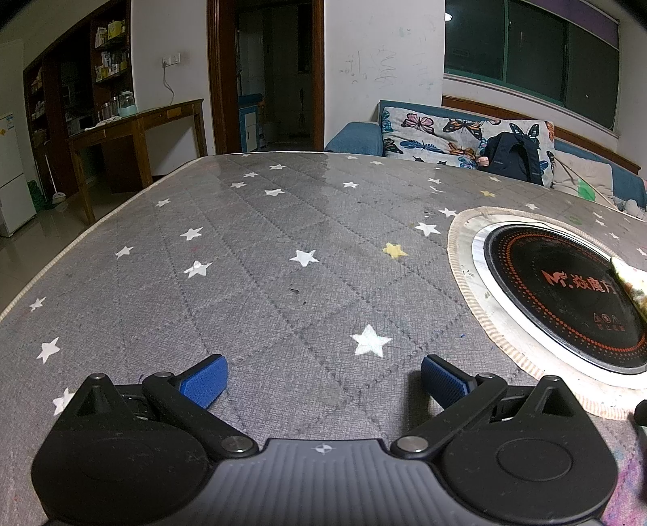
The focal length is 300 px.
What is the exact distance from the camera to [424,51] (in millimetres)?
1372

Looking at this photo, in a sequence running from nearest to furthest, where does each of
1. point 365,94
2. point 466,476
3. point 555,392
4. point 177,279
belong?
point 466,476 < point 555,392 < point 177,279 < point 365,94

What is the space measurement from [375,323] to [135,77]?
2.802m

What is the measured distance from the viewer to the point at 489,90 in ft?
5.571

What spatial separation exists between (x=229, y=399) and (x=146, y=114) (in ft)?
5.955

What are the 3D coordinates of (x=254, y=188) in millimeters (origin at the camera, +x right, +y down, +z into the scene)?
(-89, -120, 354)

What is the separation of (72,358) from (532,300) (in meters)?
0.328

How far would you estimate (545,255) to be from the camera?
0.251m

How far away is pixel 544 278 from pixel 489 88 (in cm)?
237.7

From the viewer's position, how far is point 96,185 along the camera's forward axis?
256.5cm

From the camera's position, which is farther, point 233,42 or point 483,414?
point 233,42

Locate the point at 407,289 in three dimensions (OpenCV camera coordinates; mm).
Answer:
(56, 3, 200)

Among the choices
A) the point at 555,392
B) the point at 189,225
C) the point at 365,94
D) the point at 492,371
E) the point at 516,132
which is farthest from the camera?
the point at 365,94

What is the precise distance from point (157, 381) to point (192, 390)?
0.056 ft

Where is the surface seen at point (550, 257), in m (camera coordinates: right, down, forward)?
(0.236, -0.029, 0.248)

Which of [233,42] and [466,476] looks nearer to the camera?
[466,476]

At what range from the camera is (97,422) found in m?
0.054

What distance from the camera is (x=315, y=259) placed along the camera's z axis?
8.99 inches

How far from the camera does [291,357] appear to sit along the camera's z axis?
0.154 m

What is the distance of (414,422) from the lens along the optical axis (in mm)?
120

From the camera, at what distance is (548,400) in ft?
0.243

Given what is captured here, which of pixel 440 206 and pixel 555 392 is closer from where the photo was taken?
pixel 555 392

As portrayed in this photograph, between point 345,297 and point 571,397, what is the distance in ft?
0.481
